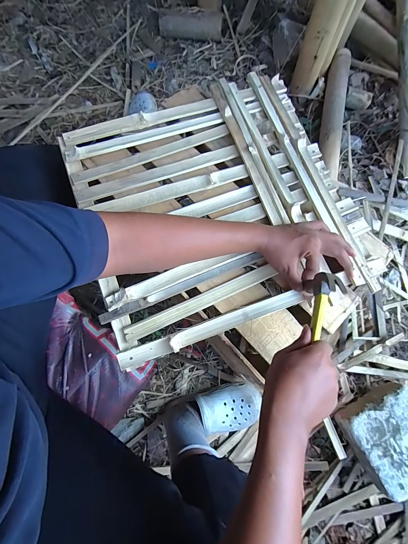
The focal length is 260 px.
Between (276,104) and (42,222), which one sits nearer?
(42,222)

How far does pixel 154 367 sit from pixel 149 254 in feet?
1.057

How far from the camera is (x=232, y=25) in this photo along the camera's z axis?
43.05 inches

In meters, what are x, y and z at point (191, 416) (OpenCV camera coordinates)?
(-0.031, 0.358, 0.643)

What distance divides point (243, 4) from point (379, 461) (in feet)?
5.579

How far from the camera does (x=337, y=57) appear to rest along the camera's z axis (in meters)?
0.977

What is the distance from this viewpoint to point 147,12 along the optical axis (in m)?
1.118

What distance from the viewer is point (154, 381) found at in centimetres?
76.3

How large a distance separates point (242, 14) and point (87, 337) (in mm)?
1340

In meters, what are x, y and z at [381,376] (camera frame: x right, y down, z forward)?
(0.517, 0.303, 0.756)

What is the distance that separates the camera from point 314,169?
0.515 metres

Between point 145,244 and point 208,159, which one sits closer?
point 145,244

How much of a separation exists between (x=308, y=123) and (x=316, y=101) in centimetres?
11.8

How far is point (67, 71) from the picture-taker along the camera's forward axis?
3.369ft

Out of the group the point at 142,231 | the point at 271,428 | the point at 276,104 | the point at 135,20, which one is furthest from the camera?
the point at 135,20

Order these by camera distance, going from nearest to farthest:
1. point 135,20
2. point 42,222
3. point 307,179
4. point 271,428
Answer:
point 42,222
point 271,428
point 307,179
point 135,20

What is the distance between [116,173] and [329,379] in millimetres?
512

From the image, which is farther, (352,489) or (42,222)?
(352,489)

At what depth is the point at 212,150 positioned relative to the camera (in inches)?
21.76

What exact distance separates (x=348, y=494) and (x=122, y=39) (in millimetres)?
1761

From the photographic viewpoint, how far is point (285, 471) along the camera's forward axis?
0.891ft

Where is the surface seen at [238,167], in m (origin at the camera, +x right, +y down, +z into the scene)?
(0.072, -0.214, 0.532)

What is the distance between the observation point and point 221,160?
1.796 ft
